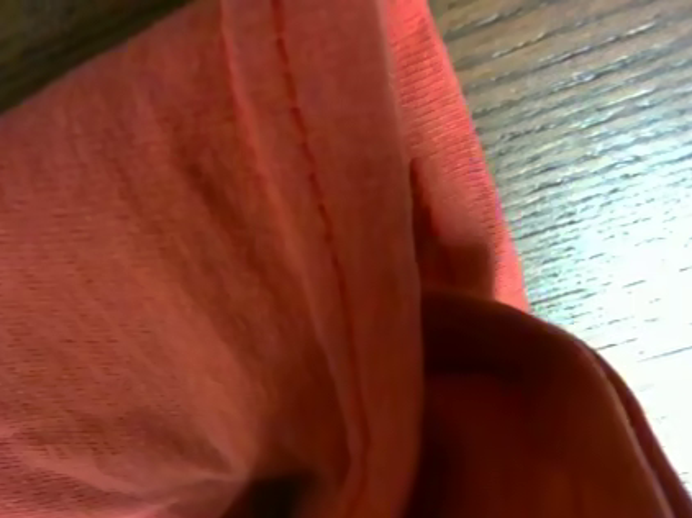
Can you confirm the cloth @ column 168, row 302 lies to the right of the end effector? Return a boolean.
False
